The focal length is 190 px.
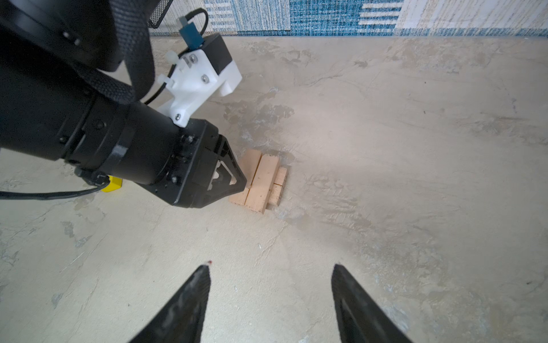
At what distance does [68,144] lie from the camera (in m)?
0.109

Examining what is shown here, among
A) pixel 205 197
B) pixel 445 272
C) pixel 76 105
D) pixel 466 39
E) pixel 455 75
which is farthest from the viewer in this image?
pixel 466 39

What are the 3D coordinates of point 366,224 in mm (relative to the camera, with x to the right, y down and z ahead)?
(119, 65, 241)

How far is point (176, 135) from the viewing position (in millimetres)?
157

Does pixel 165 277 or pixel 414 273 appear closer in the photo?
pixel 414 273

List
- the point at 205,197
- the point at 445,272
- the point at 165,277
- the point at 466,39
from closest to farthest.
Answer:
the point at 205,197 < the point at 445,272 < the point at 165,277 < the point at 466,39

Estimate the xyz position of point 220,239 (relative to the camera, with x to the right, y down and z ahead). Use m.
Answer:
(-0.069, 0.090, 0.263)

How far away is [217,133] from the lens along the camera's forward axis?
159mm

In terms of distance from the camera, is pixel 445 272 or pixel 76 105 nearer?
pixel 76 105

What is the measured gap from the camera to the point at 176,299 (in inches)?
2.82

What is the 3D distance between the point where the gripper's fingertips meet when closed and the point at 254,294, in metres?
0.164

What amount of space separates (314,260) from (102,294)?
0.285 metres

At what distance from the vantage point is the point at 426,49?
0.337 meters

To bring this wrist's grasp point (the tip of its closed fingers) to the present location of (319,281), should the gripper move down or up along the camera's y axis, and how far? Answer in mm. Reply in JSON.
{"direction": "down", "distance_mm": 72}

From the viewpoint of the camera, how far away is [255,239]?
0.839 feet

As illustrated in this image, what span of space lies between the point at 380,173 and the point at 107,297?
1.302 ft

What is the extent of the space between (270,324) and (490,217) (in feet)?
0.904

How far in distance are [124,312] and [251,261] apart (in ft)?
0.567

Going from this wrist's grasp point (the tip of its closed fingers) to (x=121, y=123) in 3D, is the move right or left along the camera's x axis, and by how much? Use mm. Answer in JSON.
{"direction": "left", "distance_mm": 94}

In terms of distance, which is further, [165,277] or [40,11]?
[165,277]

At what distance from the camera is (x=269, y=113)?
337 millimetres

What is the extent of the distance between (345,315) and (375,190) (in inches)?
8.11

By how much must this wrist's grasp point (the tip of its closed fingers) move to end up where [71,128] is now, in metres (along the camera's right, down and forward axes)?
(-0.109, -0.071, 0.012)

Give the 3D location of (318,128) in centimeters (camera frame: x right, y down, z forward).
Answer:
(7.6, -5.9, 30.8)

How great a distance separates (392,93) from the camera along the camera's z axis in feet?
1.022

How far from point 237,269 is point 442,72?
0.421 m

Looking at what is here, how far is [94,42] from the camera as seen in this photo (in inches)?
3.74
